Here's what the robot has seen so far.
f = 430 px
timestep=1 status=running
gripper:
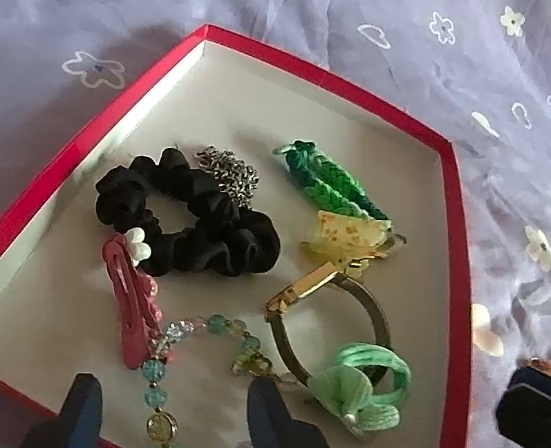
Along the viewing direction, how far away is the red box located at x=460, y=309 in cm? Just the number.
21.4
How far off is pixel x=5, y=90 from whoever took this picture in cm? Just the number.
20.4
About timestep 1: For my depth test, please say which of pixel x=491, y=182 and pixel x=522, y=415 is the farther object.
pixel x=491, y=182
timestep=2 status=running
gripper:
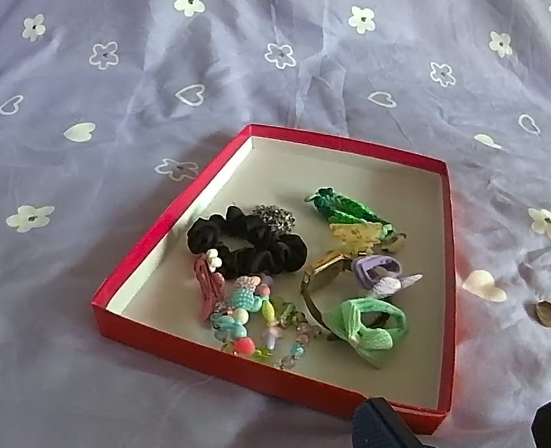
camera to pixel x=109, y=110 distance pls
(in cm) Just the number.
47.6
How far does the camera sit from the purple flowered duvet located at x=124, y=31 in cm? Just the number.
51.3
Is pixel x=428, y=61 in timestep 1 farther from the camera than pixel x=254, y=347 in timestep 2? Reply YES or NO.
YES
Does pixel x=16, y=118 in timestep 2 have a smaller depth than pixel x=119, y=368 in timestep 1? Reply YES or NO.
NO
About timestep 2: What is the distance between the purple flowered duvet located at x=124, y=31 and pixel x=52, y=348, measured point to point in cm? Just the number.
45.3
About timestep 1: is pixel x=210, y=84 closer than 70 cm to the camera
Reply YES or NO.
YES
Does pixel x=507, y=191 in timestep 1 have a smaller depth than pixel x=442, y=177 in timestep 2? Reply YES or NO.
YES
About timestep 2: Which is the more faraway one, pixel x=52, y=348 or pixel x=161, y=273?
pixel x=161, y=273
